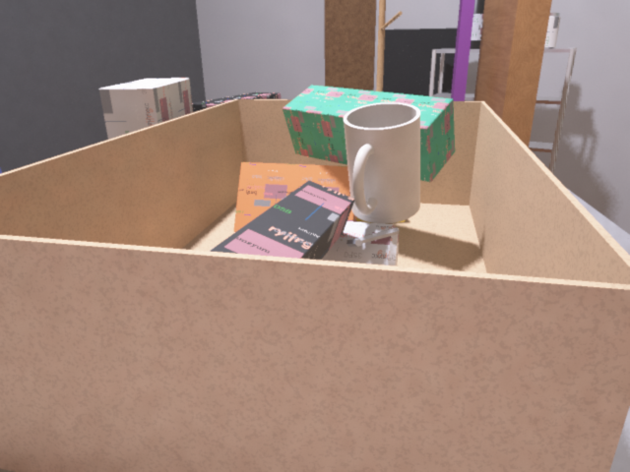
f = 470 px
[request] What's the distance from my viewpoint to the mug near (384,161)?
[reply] about 43 centimetres
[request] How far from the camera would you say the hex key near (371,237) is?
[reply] about 43 centimetres
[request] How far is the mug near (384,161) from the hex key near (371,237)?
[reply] about 7 centimetres
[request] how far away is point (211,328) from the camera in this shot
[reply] about 23 centimetres
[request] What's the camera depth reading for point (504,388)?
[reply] about 21 centimetres
